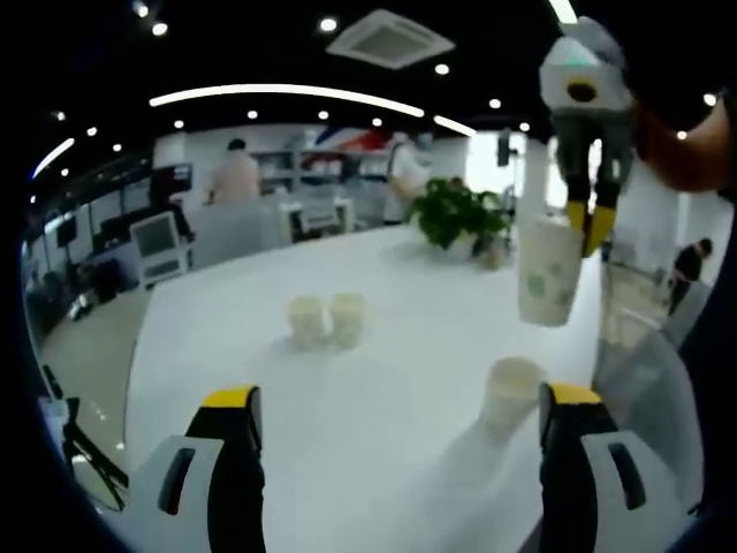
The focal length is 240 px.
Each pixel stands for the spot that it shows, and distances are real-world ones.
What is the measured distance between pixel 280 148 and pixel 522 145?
5374 millimetres

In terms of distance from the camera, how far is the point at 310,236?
287.0cm

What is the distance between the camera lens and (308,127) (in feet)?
14.72

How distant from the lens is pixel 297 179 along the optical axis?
4.70 m

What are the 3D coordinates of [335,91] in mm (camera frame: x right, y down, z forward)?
(-893, -3027, 2932)

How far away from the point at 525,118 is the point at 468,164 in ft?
6.59

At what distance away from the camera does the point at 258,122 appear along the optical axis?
3721 mm

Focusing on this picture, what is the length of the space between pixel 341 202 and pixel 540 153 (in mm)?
4526

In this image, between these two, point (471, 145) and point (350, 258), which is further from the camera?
point (471, 145)

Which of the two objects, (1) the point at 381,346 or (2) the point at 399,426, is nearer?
(2) the point at 399,426

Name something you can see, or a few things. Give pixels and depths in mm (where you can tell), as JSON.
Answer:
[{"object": "grey chair", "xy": [645, 375]}, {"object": "green-printed paper cup", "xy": [548, 275], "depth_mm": 172}, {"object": "white table", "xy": [380, 461], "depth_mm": 234}, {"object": "potted plant", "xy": [462, 212], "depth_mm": 759}]

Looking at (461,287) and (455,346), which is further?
(461,287)

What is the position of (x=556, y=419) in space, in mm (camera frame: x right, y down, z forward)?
(62, 51, 66)

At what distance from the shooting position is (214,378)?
0.32m

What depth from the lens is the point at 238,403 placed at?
0.08m

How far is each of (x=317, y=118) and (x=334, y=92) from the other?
6.324ft

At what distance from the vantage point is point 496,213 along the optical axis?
31.13 inches

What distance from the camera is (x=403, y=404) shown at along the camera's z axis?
0.32 metres
